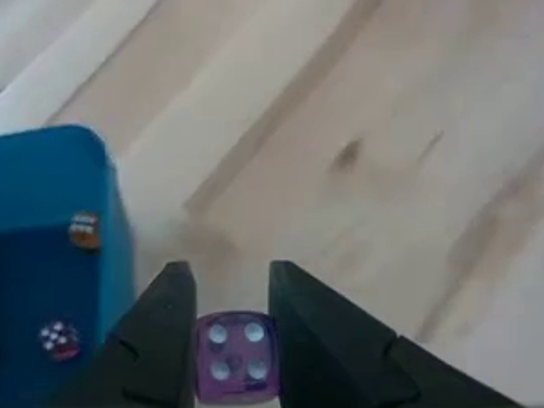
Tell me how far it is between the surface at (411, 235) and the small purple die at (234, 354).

18.6 cm

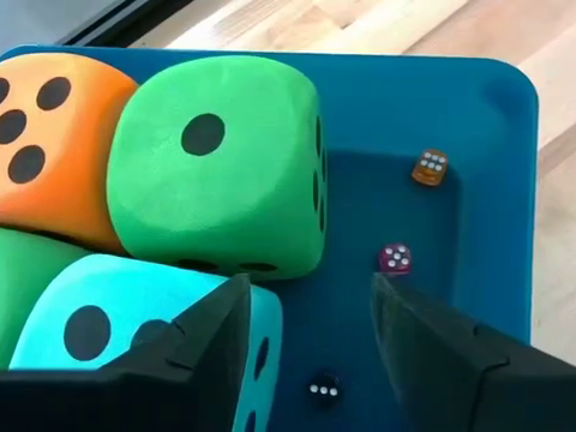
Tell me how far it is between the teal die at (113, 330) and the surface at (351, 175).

14.2 cm

